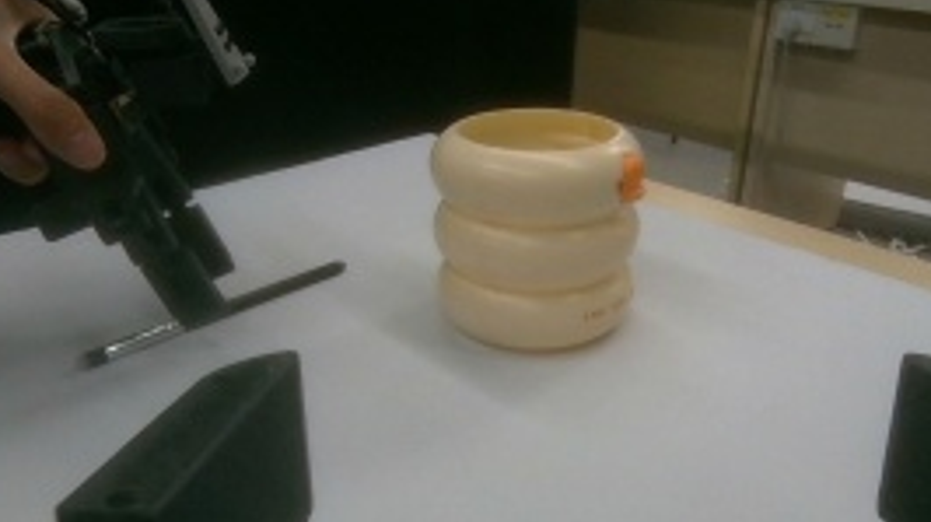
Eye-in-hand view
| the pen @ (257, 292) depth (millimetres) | 420 |
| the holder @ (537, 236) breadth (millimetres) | 95 |
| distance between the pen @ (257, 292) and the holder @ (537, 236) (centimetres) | 17.3 |
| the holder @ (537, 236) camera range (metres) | 0.341 |
